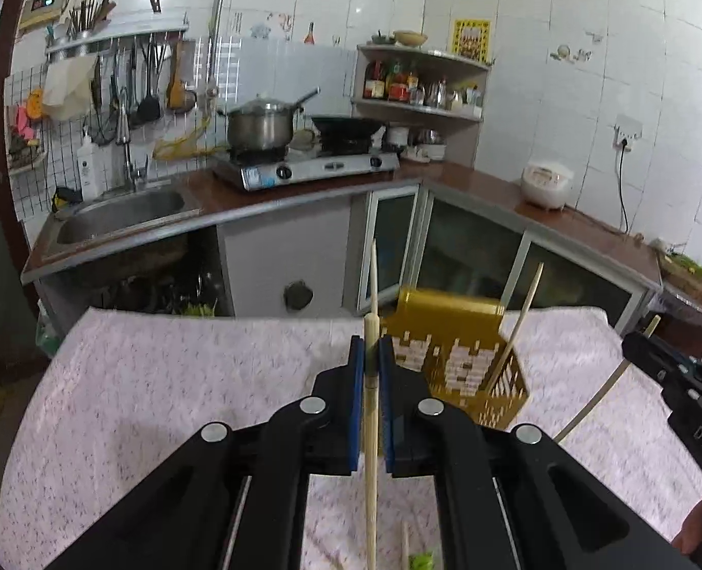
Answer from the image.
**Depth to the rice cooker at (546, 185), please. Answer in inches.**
43 inches

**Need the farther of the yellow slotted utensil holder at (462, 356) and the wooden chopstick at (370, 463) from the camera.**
the yellow slotted utensil holder

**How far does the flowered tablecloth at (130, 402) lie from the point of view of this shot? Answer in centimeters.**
31 centimeters

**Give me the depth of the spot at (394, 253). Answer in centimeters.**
149 centimeters

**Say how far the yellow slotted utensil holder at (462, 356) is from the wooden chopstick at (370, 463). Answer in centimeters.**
22 centimeters

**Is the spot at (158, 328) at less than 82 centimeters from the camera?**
yes

